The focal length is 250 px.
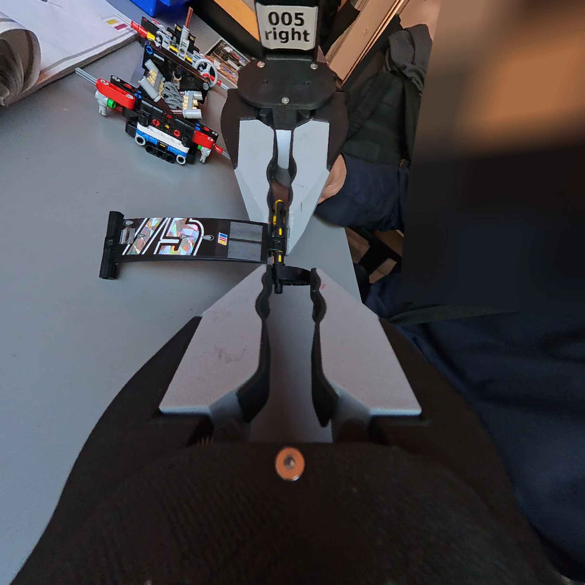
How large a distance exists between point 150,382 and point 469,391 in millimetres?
269

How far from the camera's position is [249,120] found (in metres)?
0.175

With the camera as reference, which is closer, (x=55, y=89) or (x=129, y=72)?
(x=55, y=89)

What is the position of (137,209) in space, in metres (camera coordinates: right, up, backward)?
(-0.112, 0.060, -0.177)

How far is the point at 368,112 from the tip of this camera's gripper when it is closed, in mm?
1211

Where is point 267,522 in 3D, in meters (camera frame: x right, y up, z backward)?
(-0.004, -0.040, -0.043)

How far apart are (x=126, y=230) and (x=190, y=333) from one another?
0.097 meters

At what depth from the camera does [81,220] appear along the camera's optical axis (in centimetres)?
15.0

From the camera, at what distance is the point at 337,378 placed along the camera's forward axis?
0.071 meters

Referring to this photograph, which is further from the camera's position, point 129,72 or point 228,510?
point 129,72

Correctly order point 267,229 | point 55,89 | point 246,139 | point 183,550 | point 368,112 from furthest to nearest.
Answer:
point 368,112
point 55,89
point 246,139
point 267,229
point 183,550

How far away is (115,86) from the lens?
191 millimetres

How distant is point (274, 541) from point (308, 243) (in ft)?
0.881

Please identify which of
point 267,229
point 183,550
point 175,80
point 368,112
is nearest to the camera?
point 183,550

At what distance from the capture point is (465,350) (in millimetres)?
245

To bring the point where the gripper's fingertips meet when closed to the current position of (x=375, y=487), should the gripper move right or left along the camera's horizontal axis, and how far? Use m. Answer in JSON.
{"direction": "right", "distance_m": 0.016}

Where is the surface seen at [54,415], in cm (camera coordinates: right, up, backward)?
(-9.9, -5.1, -10.2)

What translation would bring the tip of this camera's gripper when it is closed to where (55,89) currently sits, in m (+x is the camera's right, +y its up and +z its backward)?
(-0.184, 0.142, -0.038)

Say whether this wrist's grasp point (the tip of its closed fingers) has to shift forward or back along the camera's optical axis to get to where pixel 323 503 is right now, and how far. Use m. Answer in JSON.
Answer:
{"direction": "back", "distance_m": 0.108}

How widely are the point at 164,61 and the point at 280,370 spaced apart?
0.287 m

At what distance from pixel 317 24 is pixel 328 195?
0.130 meters

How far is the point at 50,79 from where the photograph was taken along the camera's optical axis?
0.188 metres

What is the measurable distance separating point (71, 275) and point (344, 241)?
297 mm

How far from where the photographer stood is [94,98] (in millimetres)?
209

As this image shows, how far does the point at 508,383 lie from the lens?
0.689ft

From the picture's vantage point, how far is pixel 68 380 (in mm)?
110

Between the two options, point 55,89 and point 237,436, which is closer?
point 237,436
